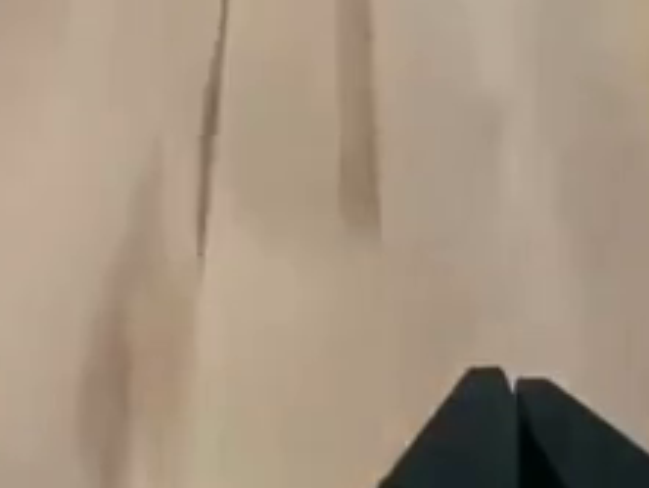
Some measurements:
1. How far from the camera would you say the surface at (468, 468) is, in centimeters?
7.8 cm
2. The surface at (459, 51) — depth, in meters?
0.294 m
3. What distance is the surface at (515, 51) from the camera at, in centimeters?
29.8 cm
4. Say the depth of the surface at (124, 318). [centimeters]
21.9 cm
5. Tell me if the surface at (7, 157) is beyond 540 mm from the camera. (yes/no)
No
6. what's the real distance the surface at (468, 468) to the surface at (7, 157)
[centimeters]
19.3 cm
